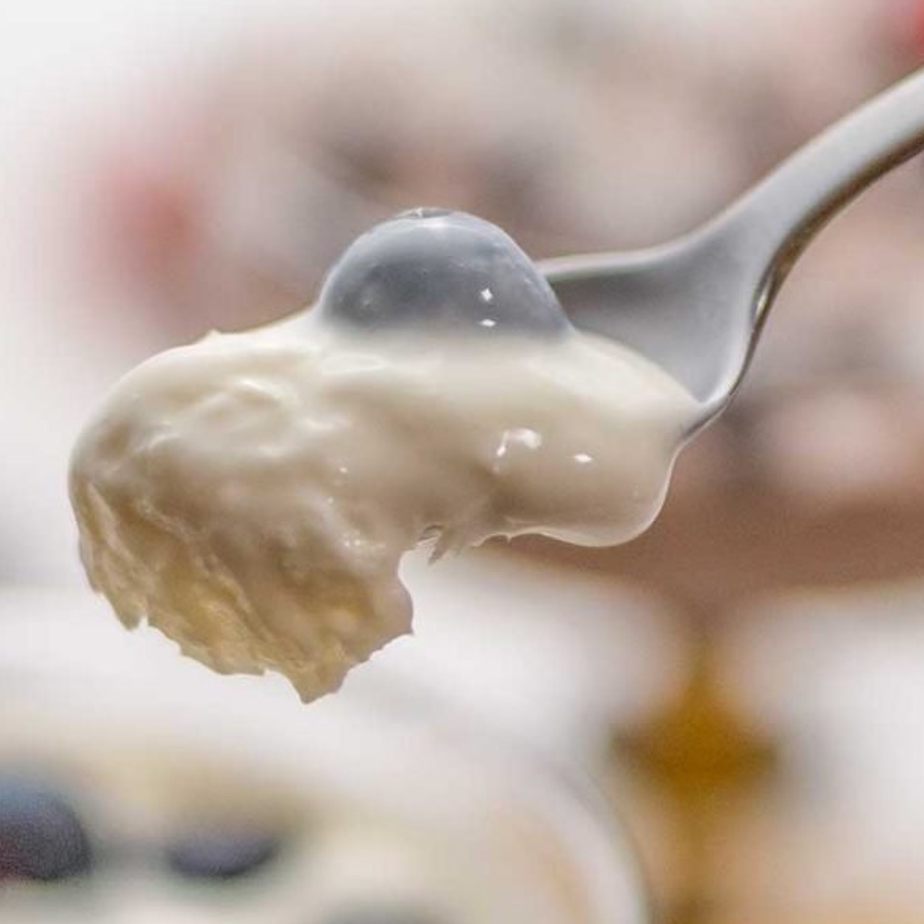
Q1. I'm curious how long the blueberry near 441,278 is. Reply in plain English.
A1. The overall length of the blueberry near 441,278 works out to 14 millimetres.

